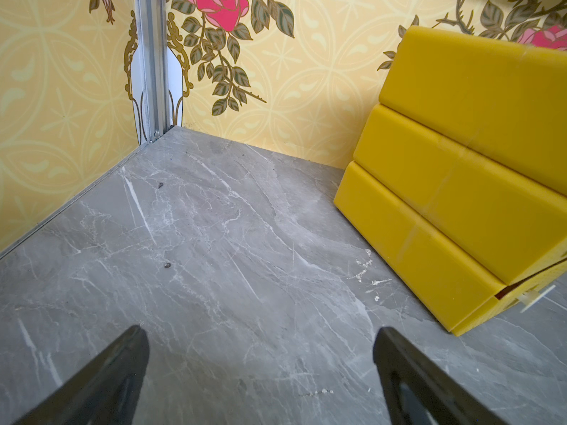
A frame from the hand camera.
<question>Where is the pulled-out yellow plastic drawer near [518, 226] left-right relative to the gripper fingers, and how far? Tell me briefly.</question>
<answer>Maybe 20.1 cm right.</answer>
<question>What's the depth to the pulled-out yellow plastic drawer near [518, 226]? Tell me briefly.</question>
<answer>18.3 cm, roughly.</answer>
